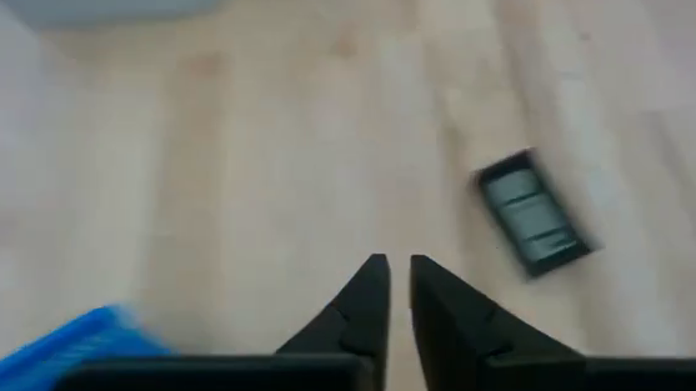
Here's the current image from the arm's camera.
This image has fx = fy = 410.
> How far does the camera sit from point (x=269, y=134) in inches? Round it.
11 inches or so.
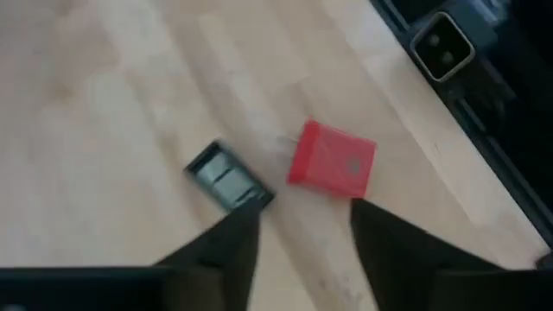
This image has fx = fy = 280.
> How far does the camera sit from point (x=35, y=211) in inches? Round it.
8 inches or so.
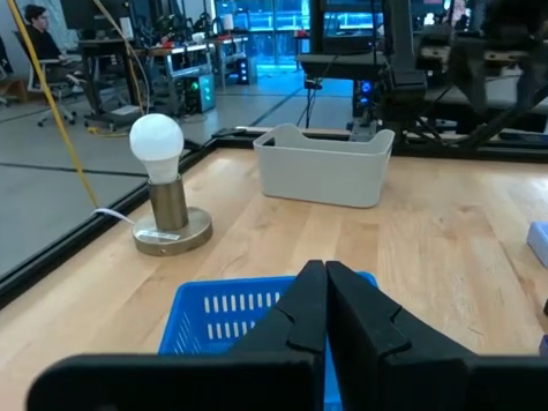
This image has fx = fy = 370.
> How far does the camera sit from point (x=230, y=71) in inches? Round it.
203 inches or so.
